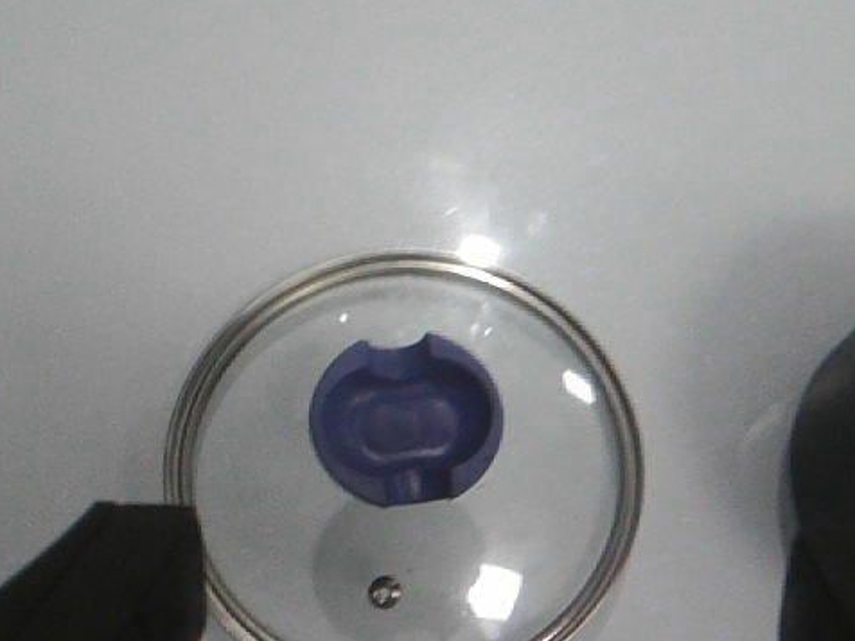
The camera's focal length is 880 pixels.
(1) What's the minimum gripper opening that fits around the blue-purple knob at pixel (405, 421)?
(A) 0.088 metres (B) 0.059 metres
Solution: (B) 0.059 metres
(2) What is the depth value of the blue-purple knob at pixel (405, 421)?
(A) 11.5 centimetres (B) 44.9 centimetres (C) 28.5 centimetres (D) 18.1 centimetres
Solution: (C) 28.5 centimetres
